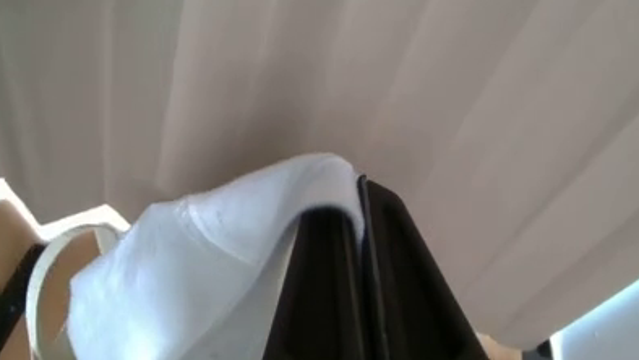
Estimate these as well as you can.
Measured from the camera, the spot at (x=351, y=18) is 0.634 m away.
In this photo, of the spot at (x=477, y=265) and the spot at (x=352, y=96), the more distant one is the spot at (x=477, y=265).
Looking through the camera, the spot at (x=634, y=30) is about 0.591 m away.
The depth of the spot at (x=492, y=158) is 0.762 m.
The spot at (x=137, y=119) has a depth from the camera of 0.840 m.
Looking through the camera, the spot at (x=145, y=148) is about 0.868 m away.
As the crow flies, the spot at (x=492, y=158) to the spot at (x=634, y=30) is 0.240 m.
